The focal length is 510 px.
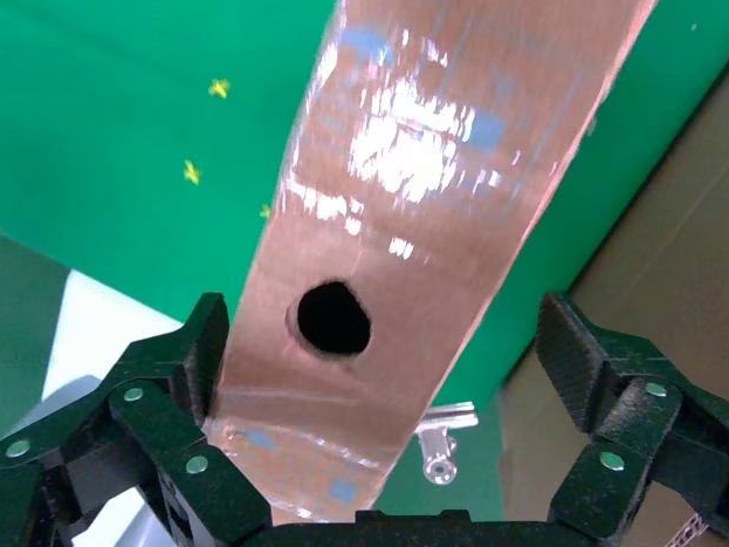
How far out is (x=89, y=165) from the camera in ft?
1.282

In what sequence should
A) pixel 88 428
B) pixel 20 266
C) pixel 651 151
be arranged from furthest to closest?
1. pixel 20 266
2. pixel 651 151
3. pixel 88 428

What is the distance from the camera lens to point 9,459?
8.4 centimetres

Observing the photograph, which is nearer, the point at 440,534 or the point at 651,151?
the point at 440,534

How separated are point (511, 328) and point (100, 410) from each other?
0.337m

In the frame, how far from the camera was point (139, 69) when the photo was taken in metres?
0.352

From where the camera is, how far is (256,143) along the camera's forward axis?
36.0cm

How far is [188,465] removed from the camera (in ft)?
0.264

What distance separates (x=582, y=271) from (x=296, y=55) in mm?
255

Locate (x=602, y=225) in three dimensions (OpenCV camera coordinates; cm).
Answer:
(16.1, -3.2, 34.9)

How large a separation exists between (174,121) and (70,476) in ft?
1.056

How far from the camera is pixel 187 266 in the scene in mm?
414

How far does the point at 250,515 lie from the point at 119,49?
0.369 meters

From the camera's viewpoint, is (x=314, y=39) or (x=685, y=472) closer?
(x=685, y=472)

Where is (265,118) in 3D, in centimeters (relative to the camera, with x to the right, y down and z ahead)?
(-6.9, -10.6, 35.1)

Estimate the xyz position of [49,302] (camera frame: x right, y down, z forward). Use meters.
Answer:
(-0.289, 0.027, 0.459)

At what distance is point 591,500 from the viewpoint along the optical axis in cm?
7.4

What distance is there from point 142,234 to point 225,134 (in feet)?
0.382

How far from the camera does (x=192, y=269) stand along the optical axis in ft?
1.360

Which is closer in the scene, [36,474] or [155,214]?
[36,474]

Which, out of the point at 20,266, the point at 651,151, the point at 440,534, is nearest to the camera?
the point at 440,534

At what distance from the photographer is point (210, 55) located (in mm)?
340

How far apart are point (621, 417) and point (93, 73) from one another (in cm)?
39.6
